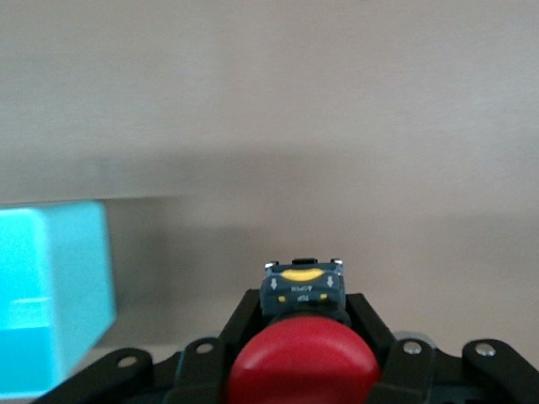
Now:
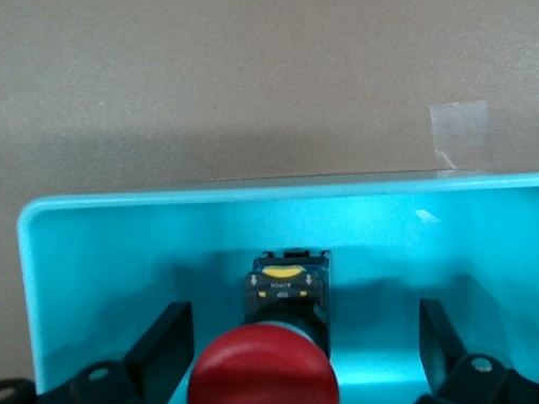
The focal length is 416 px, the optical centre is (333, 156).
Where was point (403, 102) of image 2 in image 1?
[62, 160]
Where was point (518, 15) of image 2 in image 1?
[123, 110]
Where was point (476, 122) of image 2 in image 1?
[103, 171]
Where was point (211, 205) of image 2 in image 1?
out of view
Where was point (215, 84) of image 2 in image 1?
out of view
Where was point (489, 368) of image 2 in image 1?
on the gripper
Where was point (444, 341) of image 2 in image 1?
on the gripper
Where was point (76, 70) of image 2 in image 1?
out of view
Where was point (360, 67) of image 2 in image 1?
[36, 140]
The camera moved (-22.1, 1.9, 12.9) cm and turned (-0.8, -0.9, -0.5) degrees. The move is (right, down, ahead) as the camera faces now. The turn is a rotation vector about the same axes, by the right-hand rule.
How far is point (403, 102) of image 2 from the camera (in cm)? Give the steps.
Same point in image 1: (62, 160)
Lens distortion: small
Corrected for the turn = (62, 160) rotated by (0.8, 0.9, 0.5) degrees = (71, 152)
Disparity in x = 71 - 403 = -332 px
Pixels from centre = 71 - 333 = -262 px
Depth = (focal length * move right - pixels from centre * move ahead) / disparity = (416 * (-22.1) - (-262) * 12.9) / (-332) = (-9193.6 - (-3379.8)) / (-332) = -5813.8 / (-332) = 17.5 cm
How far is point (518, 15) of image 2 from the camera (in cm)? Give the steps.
Same point in image 1: (123, 110)
Lens distortion: small
Corrected for the turn = (123, 110) rotated by (0.8, 0.9, 0.5) degrees = (131, 103)
Disparity in x = 131 - 518 = -387 px
Pixels from centre = 131 - 333 = -202 px
Depth = (focal length * move right - pixels from centre * move ahead) / disparity = (416 * (-22.1) - (-202) * 12.9) / (-387) = (-9193.6 - (-2605.8)) / (-387) = -6587.8 / (-387) = 17.0 cm
